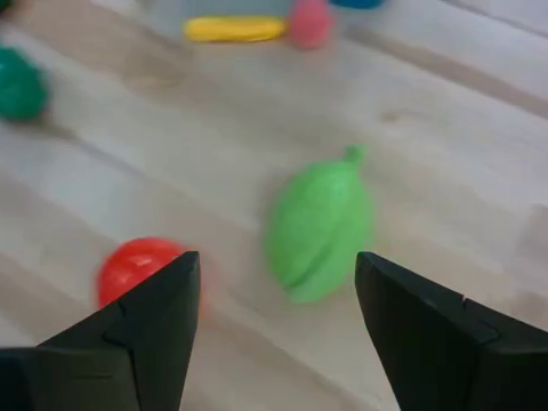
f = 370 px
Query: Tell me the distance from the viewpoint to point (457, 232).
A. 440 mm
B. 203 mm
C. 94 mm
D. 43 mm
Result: B
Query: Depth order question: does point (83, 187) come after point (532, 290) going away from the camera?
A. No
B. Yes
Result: B
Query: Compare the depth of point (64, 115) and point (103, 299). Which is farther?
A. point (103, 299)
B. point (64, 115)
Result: B
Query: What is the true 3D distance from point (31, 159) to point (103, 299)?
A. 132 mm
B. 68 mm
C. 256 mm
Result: A
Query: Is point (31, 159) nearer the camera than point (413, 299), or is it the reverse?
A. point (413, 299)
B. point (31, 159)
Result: A
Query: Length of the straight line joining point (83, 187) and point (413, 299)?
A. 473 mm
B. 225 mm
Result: B
